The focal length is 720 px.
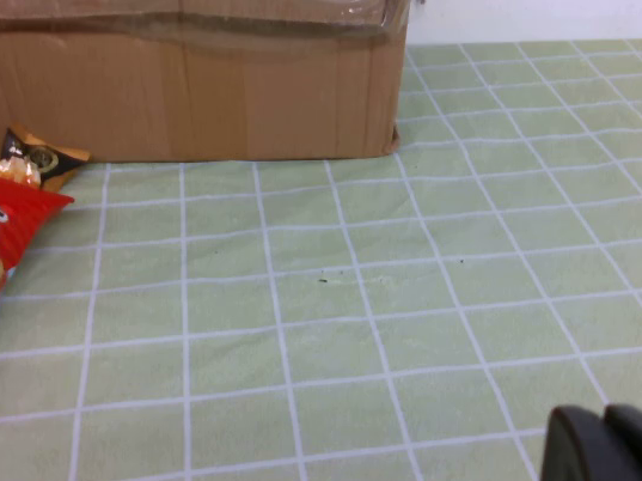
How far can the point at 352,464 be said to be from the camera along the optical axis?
0.316 m

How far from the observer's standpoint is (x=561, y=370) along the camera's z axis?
14.23 inches

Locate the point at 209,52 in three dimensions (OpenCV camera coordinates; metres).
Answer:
(-0.067, -0.113, 0.441)

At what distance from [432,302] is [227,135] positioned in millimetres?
183

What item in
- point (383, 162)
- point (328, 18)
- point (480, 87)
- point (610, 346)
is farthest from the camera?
point (480, 87)

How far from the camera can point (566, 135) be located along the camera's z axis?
0.537 metres

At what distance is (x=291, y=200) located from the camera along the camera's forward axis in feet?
1.530

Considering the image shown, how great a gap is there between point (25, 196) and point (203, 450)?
0.586ft

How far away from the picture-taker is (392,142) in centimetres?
50.6

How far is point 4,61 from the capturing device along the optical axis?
0.437 m

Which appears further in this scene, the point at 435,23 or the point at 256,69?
the point at 435,23

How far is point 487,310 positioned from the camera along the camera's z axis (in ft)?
1.289

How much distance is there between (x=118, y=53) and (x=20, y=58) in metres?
0.058

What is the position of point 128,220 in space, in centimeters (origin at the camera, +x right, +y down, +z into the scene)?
(-11.9, -1.2, 44.7)

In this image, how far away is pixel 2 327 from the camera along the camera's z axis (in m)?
0.375

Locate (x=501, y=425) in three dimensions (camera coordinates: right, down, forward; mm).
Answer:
(83, 85, 335)

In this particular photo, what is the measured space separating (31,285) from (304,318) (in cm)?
15.3

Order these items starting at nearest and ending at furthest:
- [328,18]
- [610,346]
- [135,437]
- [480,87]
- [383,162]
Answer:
[135,437]
[610,346]
[328,18]
[383,162]
[480,87]

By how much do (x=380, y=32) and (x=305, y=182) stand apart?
0.106m

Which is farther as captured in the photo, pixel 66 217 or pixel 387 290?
pixel 66 217

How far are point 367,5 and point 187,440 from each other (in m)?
0.261

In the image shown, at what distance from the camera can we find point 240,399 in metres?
0.342

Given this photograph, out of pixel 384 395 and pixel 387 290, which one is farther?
pixel 387 290
